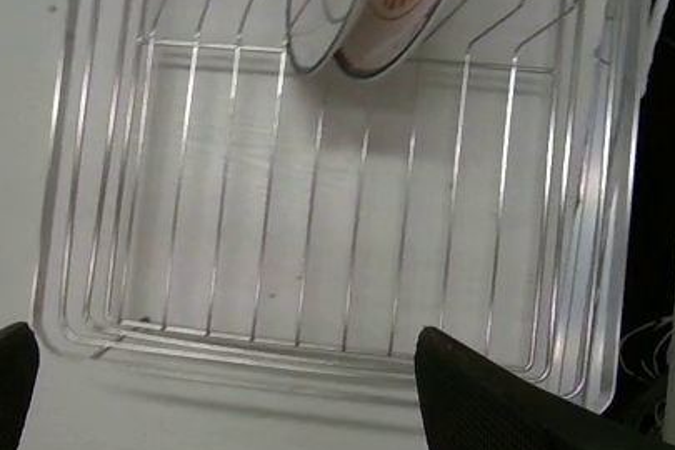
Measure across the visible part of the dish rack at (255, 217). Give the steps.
Actual span ≈ 40.5 cm
Opposite edges: (59, 80), (631, 139)
Span in pixels = √((631 − 59)² + (139 − 80)²) = 575 px
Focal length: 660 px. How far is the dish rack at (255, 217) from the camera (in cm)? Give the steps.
Depth = focal length × actual span ÷ span in pixels = 660 × 40.5 ÷ 575 = 46.5 cm
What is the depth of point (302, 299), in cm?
45.3
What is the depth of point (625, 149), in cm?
43.9
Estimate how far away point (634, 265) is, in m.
0.448
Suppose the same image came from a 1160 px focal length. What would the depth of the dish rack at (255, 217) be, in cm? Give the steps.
Depth = focal length × actual span ÷ span in pixels = 1160 × 40.5 ÷ 575 = 81.7 cm
